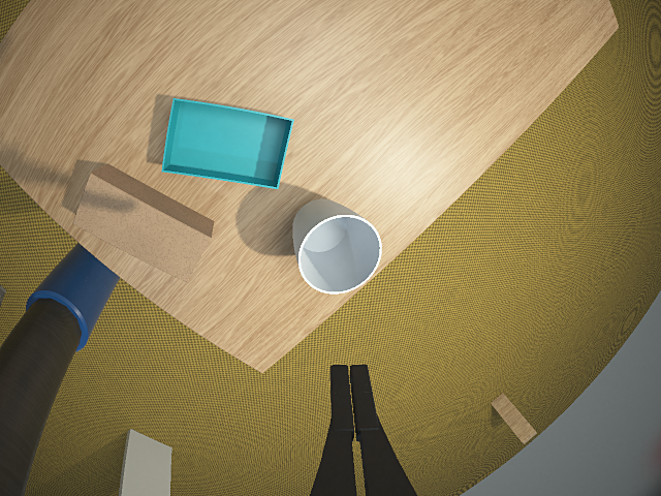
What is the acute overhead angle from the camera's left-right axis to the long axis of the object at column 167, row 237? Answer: 36°
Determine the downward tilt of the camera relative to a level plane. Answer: 61°
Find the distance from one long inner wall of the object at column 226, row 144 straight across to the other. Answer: 6.0 cm
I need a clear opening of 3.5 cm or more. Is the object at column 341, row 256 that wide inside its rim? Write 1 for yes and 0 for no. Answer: 1
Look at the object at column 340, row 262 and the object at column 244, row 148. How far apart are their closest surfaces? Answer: 3.4 cm
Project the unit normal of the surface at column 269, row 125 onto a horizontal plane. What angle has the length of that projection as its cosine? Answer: 90°
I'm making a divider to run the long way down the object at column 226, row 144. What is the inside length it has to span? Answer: 10.1 cm
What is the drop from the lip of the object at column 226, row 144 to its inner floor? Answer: 2.8 cm
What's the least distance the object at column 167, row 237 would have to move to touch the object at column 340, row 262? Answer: 7.3 cm
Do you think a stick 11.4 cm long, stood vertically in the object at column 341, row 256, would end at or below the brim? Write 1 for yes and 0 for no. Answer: 0
